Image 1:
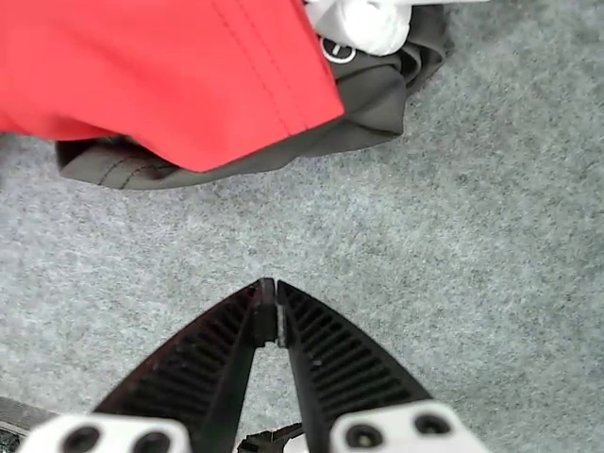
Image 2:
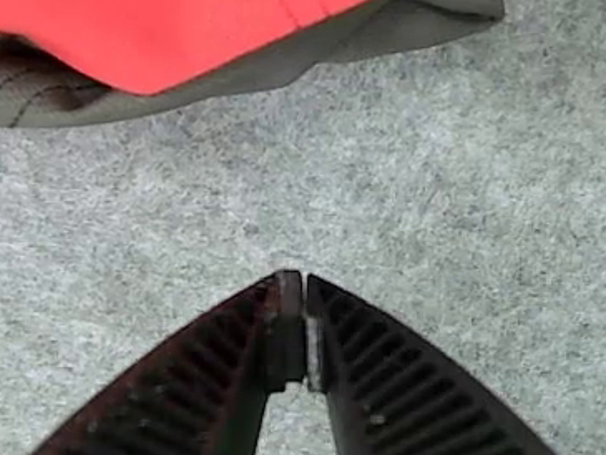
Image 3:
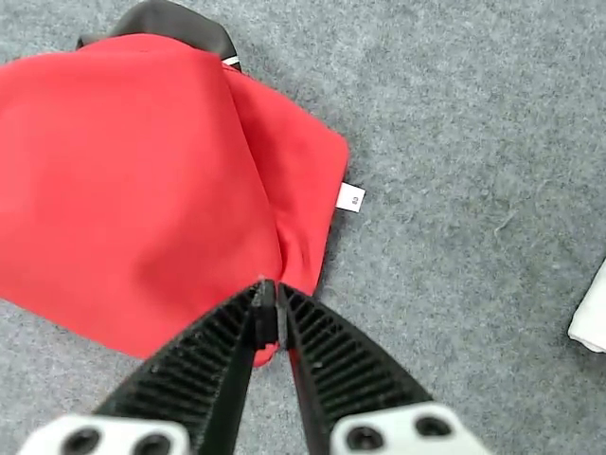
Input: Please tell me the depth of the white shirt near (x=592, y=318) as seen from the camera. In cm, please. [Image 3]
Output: It's 27.2 centimeters away.
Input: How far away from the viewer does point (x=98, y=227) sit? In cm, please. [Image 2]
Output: Around 22.0 centimeters.
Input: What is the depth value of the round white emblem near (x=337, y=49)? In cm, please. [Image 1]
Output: Somewhere near 13.4 centimeters.
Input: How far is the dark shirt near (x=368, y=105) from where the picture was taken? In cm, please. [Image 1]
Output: The camera is 14.8 centimeters from the dark shirt near (x=368, y=105).
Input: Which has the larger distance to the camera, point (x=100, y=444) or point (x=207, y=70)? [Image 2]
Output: Point (x=207, y=70) lies farther out.
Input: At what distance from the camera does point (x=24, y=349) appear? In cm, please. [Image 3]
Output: The depth is 29.0 centimeters.
